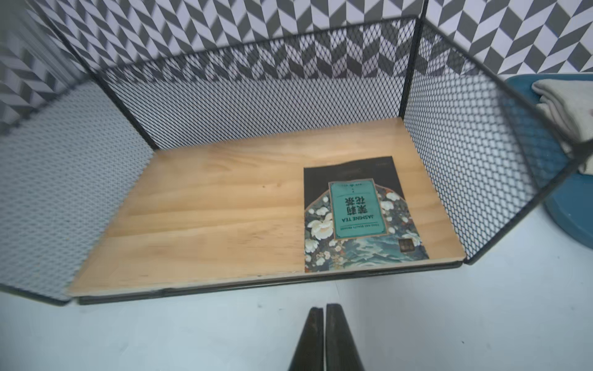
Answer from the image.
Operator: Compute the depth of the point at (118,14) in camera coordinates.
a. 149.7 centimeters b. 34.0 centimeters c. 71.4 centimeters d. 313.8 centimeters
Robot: b. 34.0 centimeters
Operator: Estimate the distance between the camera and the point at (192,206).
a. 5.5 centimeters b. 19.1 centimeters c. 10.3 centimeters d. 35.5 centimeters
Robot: b. 19.1 centimeters
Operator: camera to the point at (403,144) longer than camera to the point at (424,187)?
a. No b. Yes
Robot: b. Yes
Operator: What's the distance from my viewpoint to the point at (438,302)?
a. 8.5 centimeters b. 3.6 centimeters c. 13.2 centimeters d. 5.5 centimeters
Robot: c. 13.2 centimeters
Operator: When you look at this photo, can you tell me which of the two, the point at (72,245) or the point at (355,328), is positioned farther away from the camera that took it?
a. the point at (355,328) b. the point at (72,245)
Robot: b. the point at (72,245)
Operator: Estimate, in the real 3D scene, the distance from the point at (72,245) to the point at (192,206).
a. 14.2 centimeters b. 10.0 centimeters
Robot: b. 10.0 centimeters
